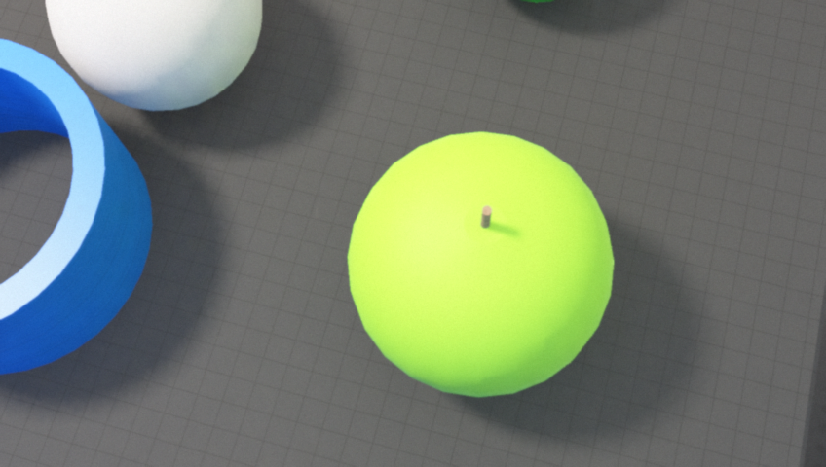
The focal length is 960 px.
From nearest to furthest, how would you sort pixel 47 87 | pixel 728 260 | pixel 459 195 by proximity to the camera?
pixel 459 195 < pixel 47 87 < pixel 728 260

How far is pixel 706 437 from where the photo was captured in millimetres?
291

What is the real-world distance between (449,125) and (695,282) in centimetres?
9.6

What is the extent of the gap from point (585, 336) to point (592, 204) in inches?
1.40

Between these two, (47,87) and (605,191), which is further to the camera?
(605,191)

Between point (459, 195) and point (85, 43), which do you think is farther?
point (85, 43)

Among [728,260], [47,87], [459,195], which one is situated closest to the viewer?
[459,195]

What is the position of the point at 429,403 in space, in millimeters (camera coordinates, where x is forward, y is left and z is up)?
(296, -5, -53)

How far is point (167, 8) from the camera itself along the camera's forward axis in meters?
0.275

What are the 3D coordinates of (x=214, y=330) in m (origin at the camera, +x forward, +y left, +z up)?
(0.305, 0.063, -0.031)

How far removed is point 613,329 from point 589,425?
31 millimetres

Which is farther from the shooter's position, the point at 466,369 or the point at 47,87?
the point at 47,87

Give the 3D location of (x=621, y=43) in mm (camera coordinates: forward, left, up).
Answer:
(335, -73, 67)

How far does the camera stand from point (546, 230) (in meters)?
0.243

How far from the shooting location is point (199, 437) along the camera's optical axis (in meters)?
0.294

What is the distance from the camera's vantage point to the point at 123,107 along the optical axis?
332mm

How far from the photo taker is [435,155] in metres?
0.257

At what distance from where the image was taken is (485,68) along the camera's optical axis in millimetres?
333

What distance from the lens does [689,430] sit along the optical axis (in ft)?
0.956

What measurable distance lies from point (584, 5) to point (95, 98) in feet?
0.574

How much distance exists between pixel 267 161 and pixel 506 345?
0.397ft

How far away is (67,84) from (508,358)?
0.497ft

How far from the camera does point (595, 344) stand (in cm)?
30.1
